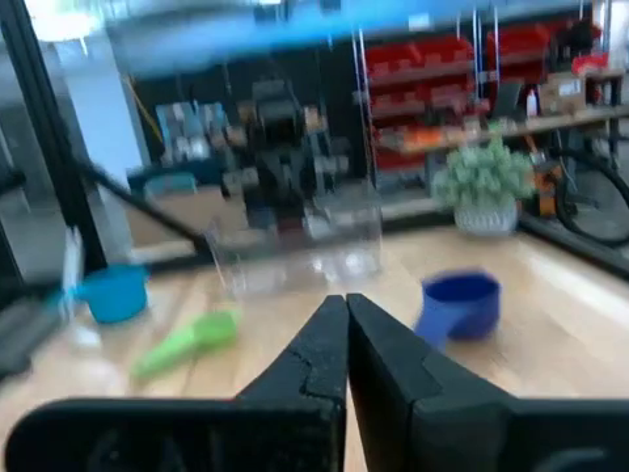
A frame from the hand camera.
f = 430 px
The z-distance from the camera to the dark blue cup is 385 mm.
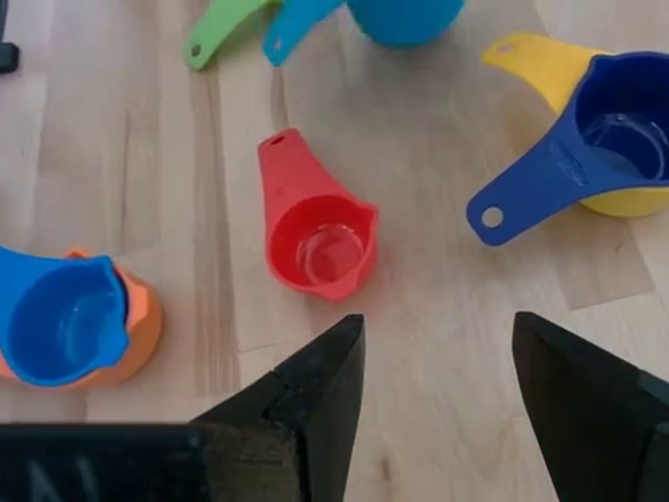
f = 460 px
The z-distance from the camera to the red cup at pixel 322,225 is 262 mm.
